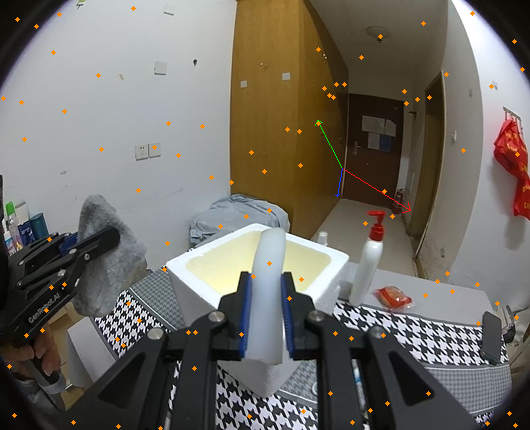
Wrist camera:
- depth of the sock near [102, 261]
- Close to 0.13 m.
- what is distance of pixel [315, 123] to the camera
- Close to 1.59 m.
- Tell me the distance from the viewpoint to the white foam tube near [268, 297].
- The camera is 0.11 m from the white foam tube near [268, 297].
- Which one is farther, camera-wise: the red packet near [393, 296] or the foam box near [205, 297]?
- the red packet
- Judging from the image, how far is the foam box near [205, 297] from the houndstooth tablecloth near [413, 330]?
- Around 0.39 m.
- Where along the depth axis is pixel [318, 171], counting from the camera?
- About 1.95 m from the camera.
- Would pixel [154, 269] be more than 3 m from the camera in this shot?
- No.
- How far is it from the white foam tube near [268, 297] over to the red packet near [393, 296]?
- They're about 0.38 m apart.
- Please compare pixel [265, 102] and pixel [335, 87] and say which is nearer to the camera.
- The closer one is pixel [265, 102].
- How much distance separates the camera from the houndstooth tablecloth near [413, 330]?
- About 0.28 m from the camera.
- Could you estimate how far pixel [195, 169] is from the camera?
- Maybe 1.33 m.
